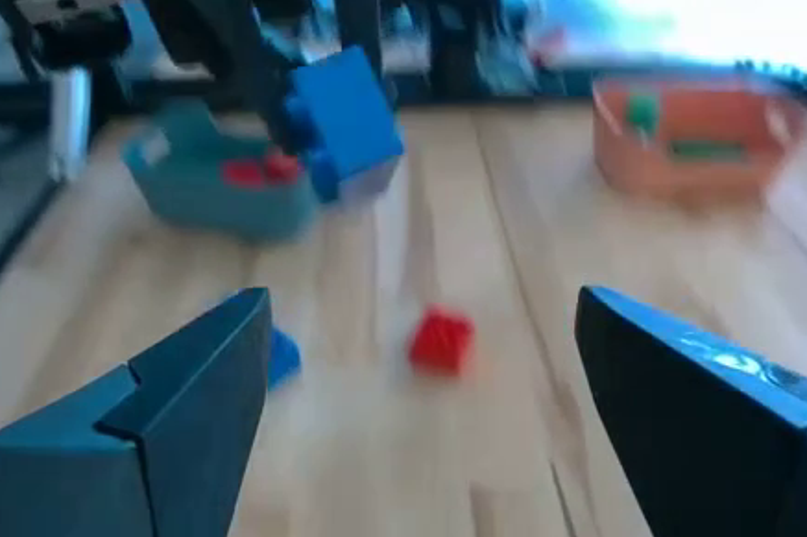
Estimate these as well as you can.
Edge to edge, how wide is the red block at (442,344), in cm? About 3.2 cm.
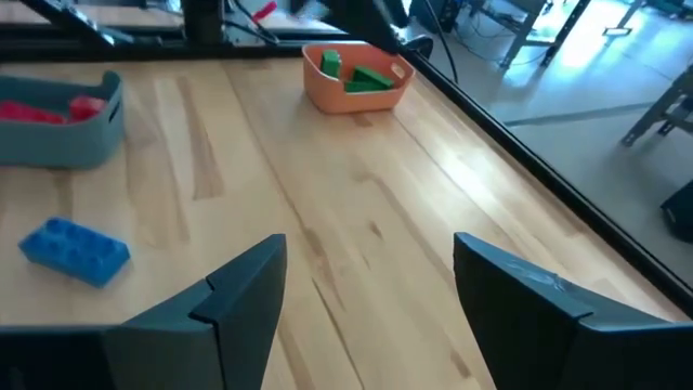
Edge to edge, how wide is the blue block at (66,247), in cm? About 3.5 cm.
